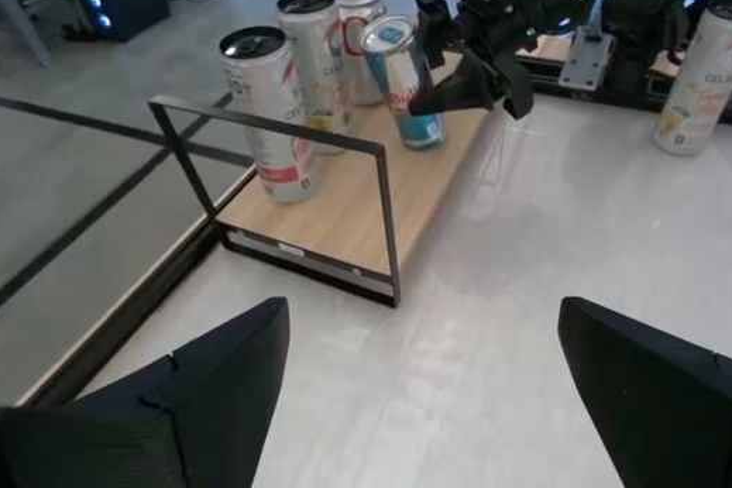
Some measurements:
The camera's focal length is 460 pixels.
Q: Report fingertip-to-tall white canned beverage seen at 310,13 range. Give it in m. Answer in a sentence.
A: The gap between the jaw tips and the tall white canned beverage seen at 310,13 is about 0.370 m.
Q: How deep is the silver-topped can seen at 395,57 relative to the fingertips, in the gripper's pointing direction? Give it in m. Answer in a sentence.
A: The remaining forward travel before the fingers are even with the silver-topped can seen at 395,57 is 0.346 m.
